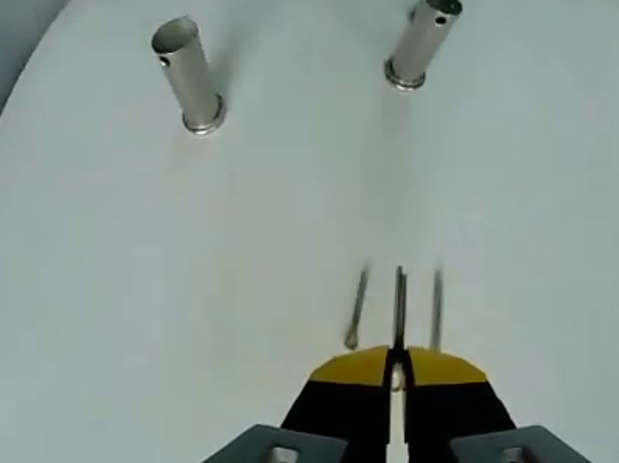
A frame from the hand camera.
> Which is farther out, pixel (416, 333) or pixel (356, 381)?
Pixel (416, 333)
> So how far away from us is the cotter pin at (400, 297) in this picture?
About 15.5 cm
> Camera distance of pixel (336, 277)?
About 15.8 cm
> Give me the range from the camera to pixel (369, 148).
About 17.0 cm
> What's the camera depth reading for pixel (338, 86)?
About 17.5 cm
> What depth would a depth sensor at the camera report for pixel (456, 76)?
About 18.2 cm
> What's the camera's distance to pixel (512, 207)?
About 16.9 cm
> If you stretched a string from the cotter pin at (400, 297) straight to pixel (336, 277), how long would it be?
About 3.2 cm
